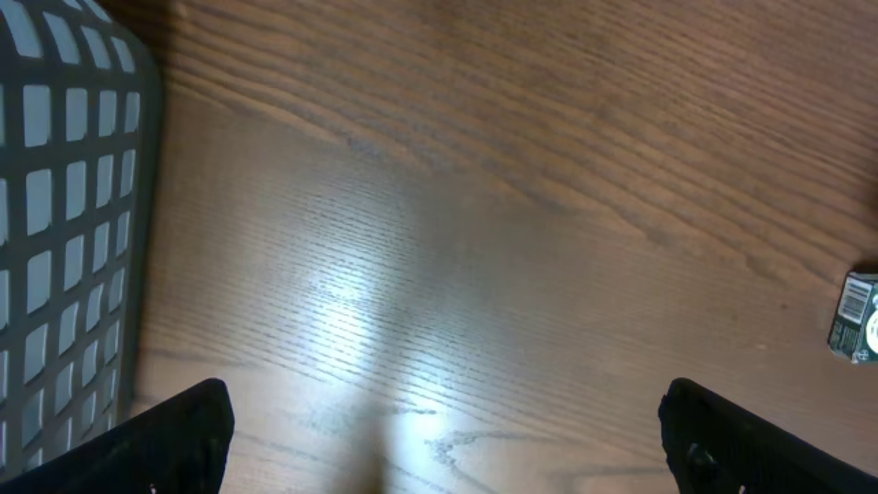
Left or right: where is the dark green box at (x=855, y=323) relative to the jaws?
For the dark green box at (x=855, y=323), it's right.

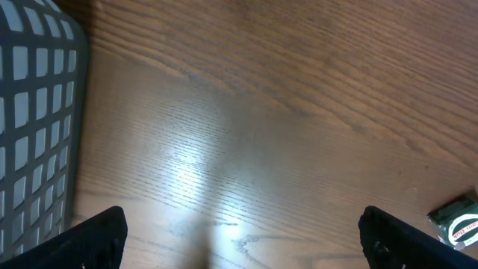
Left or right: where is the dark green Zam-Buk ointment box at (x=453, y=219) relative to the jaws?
For the dark green Zam-Buk ointment box at (x=453, y=219), it's right.

